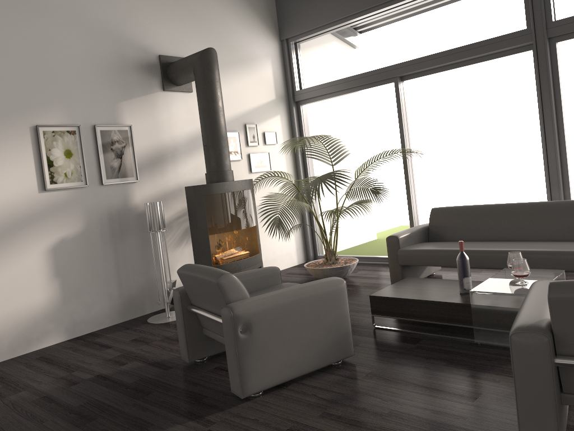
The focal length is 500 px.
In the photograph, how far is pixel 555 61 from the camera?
15.4 ft

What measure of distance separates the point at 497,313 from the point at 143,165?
142 inches

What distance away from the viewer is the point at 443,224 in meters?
5.05

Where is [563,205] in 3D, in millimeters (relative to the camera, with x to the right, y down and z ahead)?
(2425, 78, 4363)

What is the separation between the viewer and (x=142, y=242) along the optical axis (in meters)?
5.06

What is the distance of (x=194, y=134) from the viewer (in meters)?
5.64

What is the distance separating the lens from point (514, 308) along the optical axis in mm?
3024

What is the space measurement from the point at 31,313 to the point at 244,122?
10.6 ft

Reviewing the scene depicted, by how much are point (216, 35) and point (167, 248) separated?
8.57ft

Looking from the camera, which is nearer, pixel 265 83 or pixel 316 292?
pixel 316 292

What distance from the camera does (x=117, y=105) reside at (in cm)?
496

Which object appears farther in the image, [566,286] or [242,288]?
[242,288]

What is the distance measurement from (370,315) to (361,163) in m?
4.31

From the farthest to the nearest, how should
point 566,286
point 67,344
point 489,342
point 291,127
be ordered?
point 291,127 > point 67,344 > point 489,342 > point 566,286

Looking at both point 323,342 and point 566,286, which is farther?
point 323,342

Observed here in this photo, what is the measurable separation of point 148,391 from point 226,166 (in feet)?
8.34

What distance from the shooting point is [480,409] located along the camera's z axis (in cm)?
238

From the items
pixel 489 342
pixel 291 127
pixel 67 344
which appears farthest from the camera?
pixel 291 127

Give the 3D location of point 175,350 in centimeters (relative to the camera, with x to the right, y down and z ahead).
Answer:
(-86, 118, 380)

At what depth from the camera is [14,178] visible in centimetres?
420

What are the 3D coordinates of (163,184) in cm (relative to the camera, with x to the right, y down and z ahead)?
(-132, -12, 529)

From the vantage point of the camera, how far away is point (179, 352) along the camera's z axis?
3.74 metres

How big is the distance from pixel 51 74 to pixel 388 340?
145 inches
